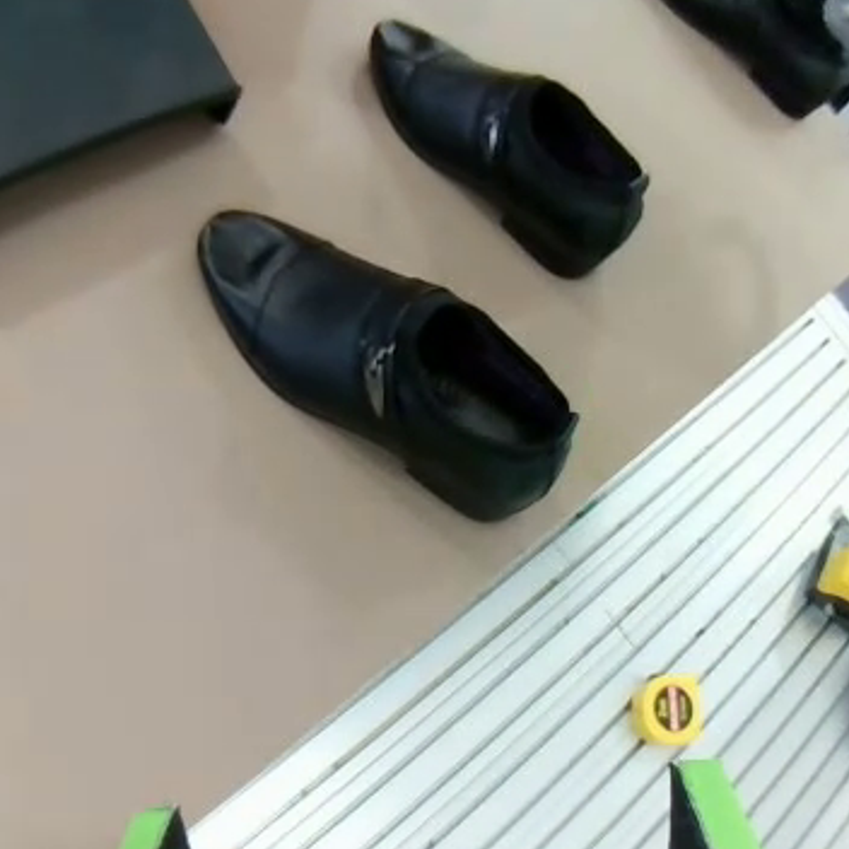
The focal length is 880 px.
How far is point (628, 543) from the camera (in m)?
0.76
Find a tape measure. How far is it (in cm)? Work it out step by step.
Location: (664, 710)
Endpoints: (665, 676), (665, 744)
Span in the image = 744 - 676 = 68 px
Real span ≈ 5.6 cm
Depth = focal length * real span / span in the image = 880 * 5.6 / 68 = 72.5 cm
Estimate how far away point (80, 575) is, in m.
0.47
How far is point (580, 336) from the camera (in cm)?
62.9
